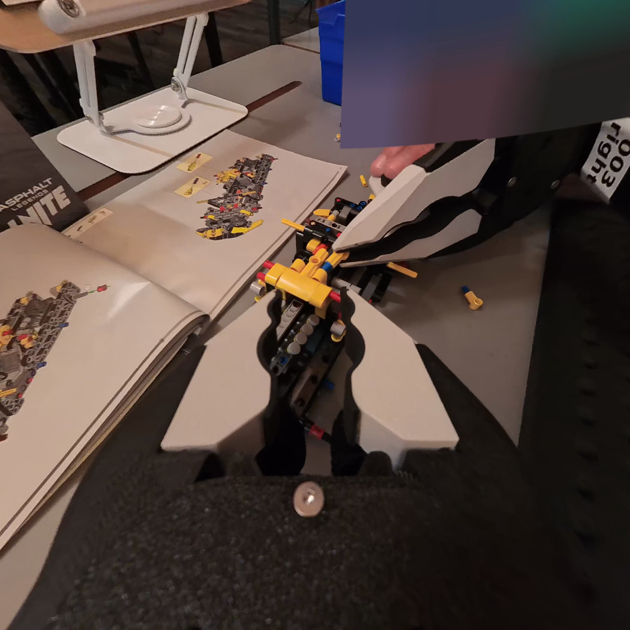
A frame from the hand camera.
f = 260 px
In terms of depth, which comes first from the camera: the grey tabletop at <460, 341> or the spot at <107, 63>?
(1) the grey tabletop at <460, 341>
(2) the spot at <107, 63>
Answer: 1
In terms of depth, which comes first from the camera: the yellow connector block at <300, 281> or the open paper instruction booklet at <136, 272>?
(1) the yellow connector block
(2) the open paper instruction booklet
Answer: 1
In terms of depth, which comes first from the camera: the spot at <611, 292> or the long black-and-yellow brick car chassis at <306, 344>?
(1) the spot at <611, 292>
(2) the long black-and-yellow brick car chassis at <306, 344>
Answer: 2
In terms of depth, which comes first from the camera: the spot at <399, 202> or the spot at <588, 624>?
(1) the spot at <588, 624>
(2) the spot at <399, 202>
Answer: 1
In terms of depth, which comes first from the camera: the spot at <150, 333> or the spot at <465, 408>?
(1) the spot at <150, 333>
(2) the spot at <465, 408>
Answer: 2
Estimate the distance from the camera to the spot at <169, 142>.
(1) 19.4 cm
(2) 35.2 cm
(3) 10.7 cm
Answer: 2
